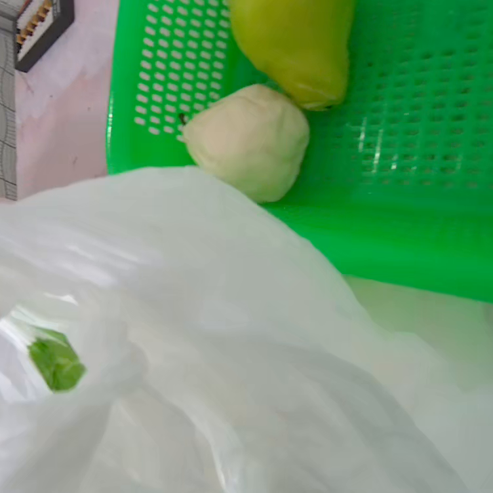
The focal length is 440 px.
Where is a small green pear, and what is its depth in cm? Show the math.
Pixel: (294, 1)
Edges: (231, 15), (351, 28)
Apparent size = sqrt((351 - 231)^2 + (28 - 15)^2) = 121 px
Real size: about 7.1 cm
Depth = focal length * real size / apparent size = 440 * 7.1 / 121 = 25.8 cm
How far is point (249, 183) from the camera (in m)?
0.281
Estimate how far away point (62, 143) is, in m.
0.569
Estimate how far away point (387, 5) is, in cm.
26.8
